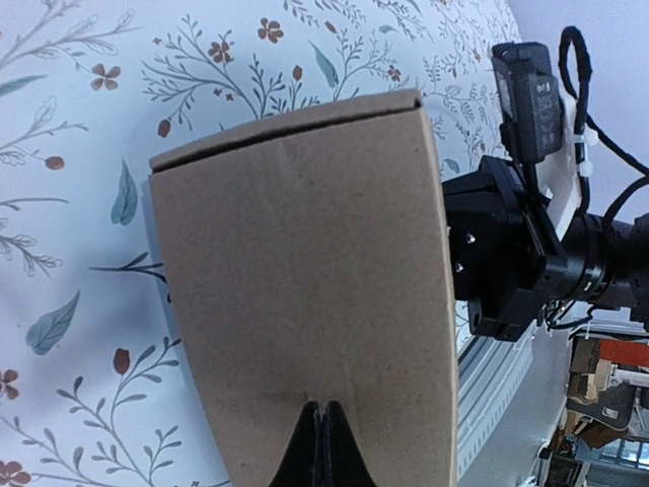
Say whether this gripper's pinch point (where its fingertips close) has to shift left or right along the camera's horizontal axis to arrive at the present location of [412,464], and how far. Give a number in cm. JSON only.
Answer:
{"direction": "right", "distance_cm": 2.9}

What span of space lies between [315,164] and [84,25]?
0.129 metres

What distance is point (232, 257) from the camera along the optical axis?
3.86 inches

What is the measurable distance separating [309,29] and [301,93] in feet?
0.153

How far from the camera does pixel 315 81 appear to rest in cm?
18.6

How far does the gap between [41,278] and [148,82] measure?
0.093m

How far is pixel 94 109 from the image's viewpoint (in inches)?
4.51

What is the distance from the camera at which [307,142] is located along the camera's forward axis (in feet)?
0.273

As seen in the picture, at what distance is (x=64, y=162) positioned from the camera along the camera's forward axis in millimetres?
108

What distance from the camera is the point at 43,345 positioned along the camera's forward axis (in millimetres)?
101

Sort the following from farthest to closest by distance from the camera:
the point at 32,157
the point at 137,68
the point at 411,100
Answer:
1. the point at 137,68
2. the point at 32,157
3. the point at 411,100

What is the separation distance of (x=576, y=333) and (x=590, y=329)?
0.120 ft

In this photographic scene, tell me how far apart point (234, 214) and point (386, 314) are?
4.9 cm

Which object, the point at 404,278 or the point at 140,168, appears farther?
the point at 140,168

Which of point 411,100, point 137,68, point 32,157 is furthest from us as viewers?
point 137,68

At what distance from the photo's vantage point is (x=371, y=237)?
0.274 ft

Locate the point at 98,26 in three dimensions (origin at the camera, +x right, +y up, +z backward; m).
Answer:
(-0.098, 0.094, -0.111)

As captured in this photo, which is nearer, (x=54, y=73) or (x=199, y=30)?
(x=54, y=73)

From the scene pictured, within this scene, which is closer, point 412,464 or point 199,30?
point 412,464

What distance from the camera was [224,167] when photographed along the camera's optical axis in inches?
3.66

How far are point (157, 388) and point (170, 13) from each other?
0.174m

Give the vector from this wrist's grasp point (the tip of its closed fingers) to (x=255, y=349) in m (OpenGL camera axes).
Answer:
(-0.021, 0.018, -0.010)

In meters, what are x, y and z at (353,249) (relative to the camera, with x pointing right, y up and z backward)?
(0.008, -0.003, -0.085)

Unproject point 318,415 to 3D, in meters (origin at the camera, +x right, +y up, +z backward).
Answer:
(-0.001, -0.048, -0.086)

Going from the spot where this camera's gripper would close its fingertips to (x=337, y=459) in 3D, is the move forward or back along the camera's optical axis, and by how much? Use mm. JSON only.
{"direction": "back", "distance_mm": 29}

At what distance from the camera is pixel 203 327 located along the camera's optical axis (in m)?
0.110

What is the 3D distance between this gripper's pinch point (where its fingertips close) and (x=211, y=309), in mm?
48
